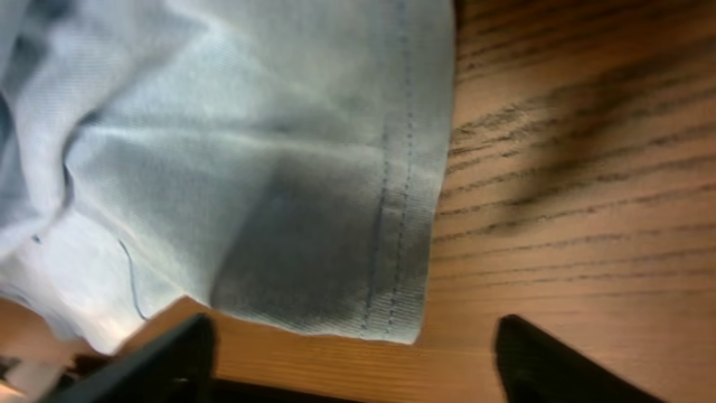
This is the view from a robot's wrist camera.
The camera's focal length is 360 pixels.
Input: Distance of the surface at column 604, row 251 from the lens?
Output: About 99 mm
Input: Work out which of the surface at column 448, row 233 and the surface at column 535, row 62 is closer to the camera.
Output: The surface at column 535, row 62
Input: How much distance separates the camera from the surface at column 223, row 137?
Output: About 100 mm
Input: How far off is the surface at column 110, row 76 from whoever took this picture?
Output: About 91 mm
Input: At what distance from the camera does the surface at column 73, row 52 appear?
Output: About 88 mm
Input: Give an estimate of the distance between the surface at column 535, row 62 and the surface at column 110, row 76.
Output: About 100 mm
